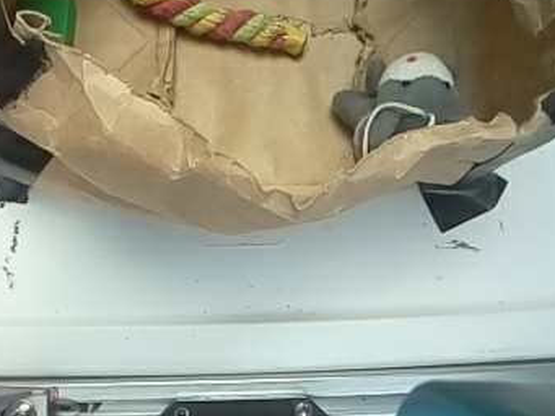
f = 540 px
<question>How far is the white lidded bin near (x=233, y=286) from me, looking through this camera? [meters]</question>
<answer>0.282 m</answer>
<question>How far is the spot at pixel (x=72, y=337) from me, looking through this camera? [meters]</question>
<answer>0.265 m</answer>
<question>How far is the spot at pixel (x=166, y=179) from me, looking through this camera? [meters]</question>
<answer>0.163 m</answer>
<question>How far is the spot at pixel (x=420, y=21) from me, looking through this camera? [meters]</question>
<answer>0.315 m</answer>
